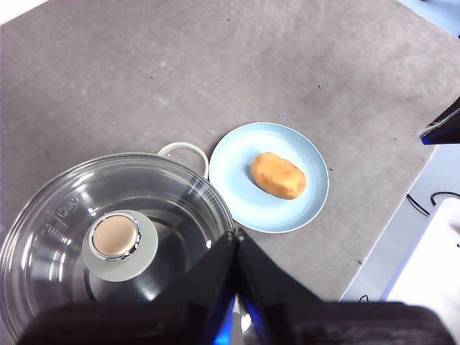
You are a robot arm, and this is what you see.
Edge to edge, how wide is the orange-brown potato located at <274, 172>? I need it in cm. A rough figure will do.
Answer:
6
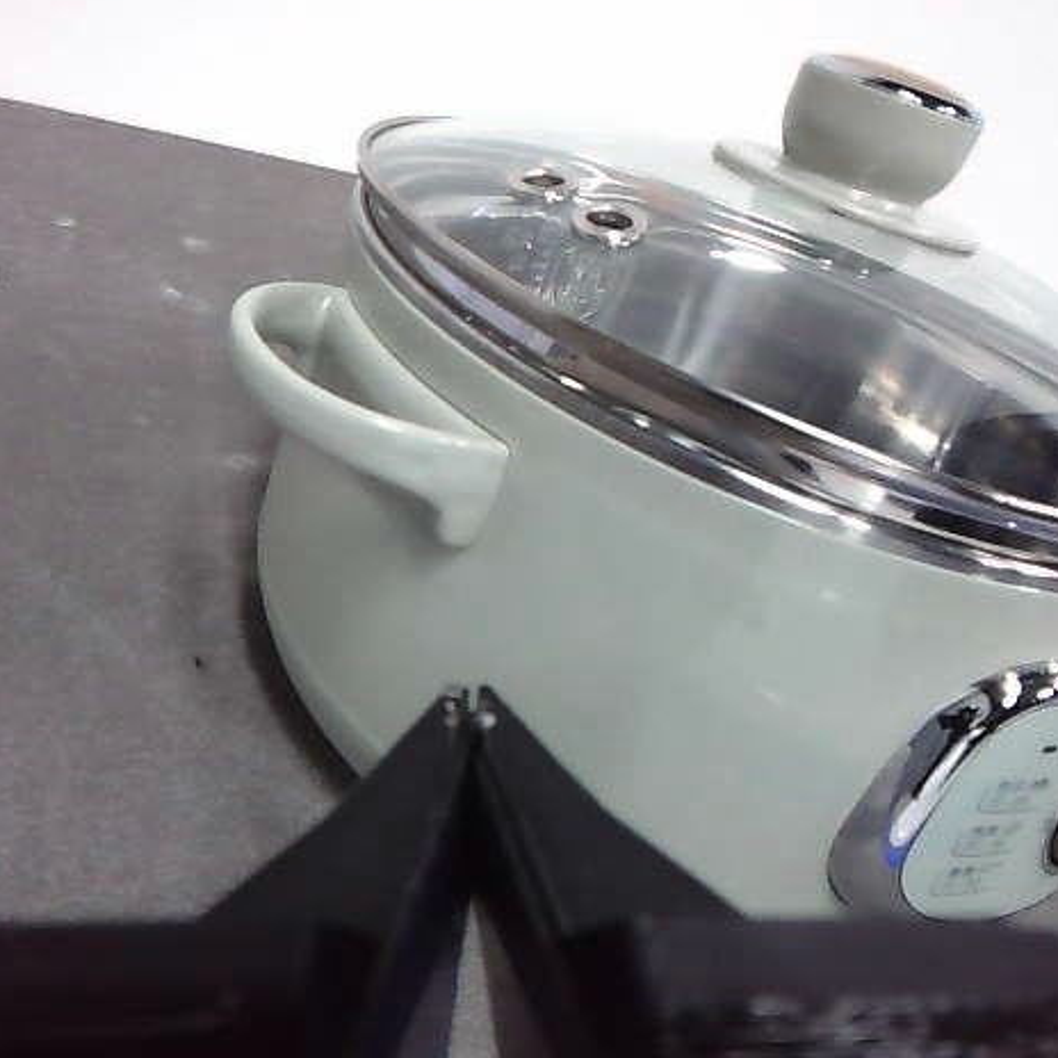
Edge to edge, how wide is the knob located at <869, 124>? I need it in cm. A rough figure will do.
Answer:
3
